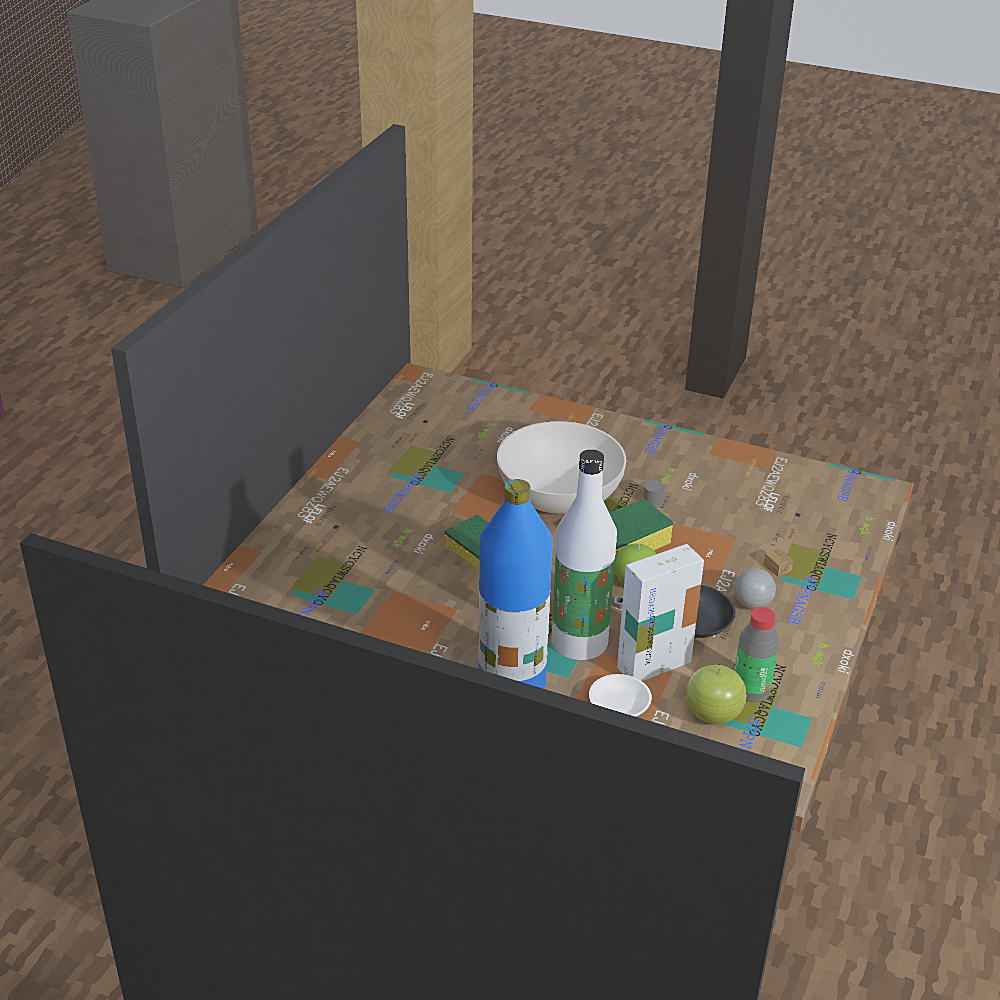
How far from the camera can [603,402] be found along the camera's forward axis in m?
3.973

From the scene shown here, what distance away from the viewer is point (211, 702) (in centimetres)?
168.2

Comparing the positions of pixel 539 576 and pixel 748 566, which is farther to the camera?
pixel 748 566

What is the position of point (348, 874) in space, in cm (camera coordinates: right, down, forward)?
(-18.3, 45.2, 176.4)

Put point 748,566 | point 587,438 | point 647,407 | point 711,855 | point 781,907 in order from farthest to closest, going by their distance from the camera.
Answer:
1. point 647,407
2. point 781,907
3. point 587,438
4. point 748,566
5. point 711,855

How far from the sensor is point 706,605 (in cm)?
201.5

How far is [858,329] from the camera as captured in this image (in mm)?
4316

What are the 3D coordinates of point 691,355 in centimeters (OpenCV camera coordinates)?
(51.8, -39.1, 395.8)

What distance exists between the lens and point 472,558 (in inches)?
81.74

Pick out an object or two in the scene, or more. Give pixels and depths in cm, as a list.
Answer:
- bowl (621, 694): 187.6 cm
- bottle (584, 567): 183.9 cm

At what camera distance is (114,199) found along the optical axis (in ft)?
14.299

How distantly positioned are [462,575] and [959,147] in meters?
4.037

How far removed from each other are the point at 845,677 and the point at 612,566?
345 millimetres

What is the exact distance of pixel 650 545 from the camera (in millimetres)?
2109

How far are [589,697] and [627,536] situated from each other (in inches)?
12.33

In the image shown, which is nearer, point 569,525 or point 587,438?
point 569,525

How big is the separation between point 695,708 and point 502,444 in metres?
0.574

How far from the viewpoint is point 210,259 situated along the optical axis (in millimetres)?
4554
